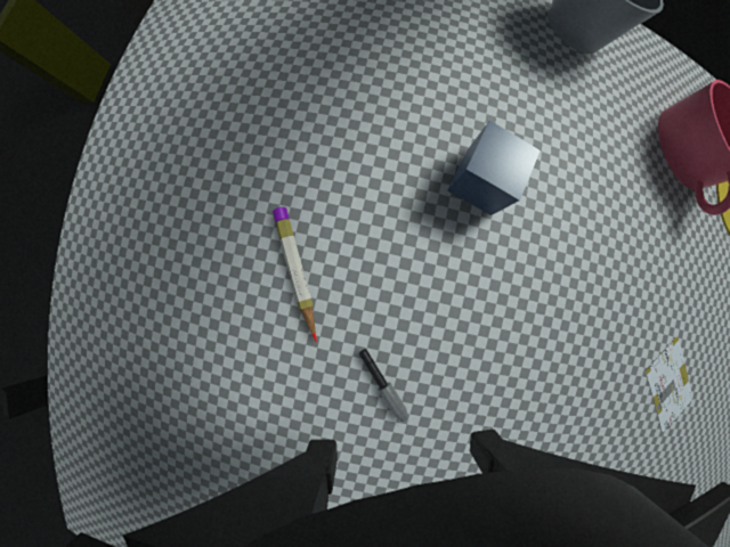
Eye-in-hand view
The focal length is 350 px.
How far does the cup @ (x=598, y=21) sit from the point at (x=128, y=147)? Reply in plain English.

I get 0.42 m.

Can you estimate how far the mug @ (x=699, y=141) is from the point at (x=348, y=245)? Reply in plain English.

I get 0.32 m.

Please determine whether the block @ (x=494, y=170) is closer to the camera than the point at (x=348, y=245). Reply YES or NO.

YES

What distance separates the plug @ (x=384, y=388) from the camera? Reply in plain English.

Its depth is about 0.23 m.

